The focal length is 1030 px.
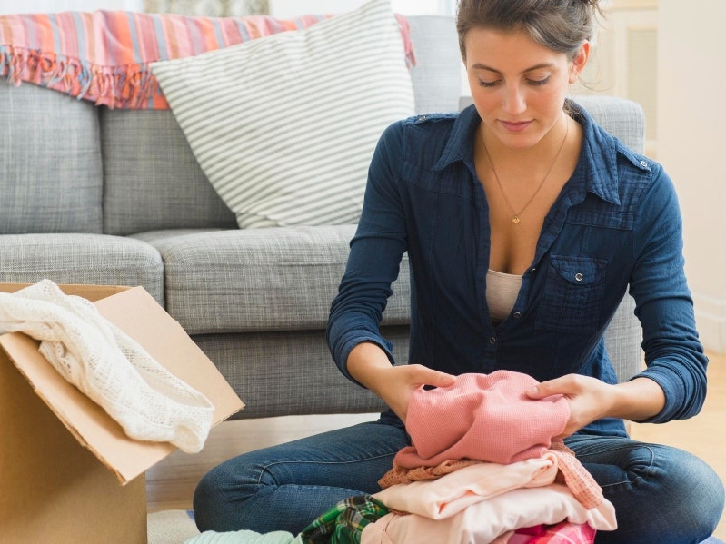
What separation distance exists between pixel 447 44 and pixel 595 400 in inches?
55.3

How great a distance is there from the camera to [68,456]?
1.04m

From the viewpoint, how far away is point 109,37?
86.8 inches

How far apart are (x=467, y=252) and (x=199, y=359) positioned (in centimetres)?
38

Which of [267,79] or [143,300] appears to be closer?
[143,300]

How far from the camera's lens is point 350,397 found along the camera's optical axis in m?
1.73

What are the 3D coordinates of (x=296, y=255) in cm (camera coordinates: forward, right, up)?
(169, -11, 3)

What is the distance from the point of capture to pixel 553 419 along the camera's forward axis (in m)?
1.04

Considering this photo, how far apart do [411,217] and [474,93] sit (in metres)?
0.21

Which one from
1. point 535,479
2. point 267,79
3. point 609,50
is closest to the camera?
point 535,479

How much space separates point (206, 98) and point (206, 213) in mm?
245

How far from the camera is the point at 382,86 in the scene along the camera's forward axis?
2.14 meters

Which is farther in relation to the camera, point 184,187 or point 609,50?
point 609,50

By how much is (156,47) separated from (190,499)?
1.04 m

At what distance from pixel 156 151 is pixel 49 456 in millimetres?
1268

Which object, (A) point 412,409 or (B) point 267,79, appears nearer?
(A) point 412,409

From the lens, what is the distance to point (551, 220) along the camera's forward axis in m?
1.30

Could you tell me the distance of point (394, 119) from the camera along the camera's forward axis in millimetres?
2110

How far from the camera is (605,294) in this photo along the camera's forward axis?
4.36ft

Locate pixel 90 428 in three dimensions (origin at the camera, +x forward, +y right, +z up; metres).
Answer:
(0.91, -0.24, -0.14)

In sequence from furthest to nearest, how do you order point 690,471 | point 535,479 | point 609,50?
point 609,50, point 690,471, point 535,479

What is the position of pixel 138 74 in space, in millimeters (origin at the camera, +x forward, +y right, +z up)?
(2186, -481, 425)

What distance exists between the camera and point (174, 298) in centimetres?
165
